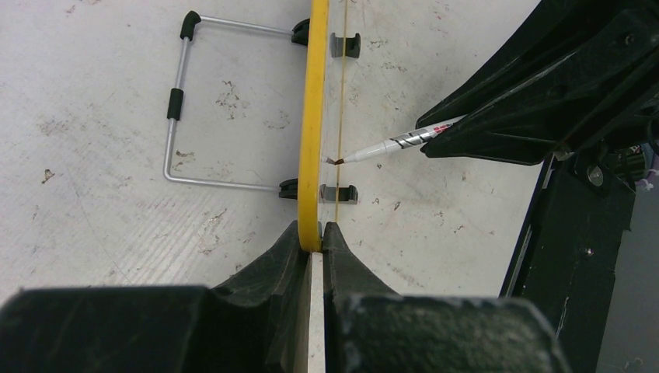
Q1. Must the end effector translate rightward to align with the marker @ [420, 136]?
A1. Yes

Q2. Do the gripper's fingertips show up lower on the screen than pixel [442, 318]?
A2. No

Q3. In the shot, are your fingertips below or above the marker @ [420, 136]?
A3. Below

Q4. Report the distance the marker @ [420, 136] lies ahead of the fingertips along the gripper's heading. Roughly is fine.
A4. 3 inches

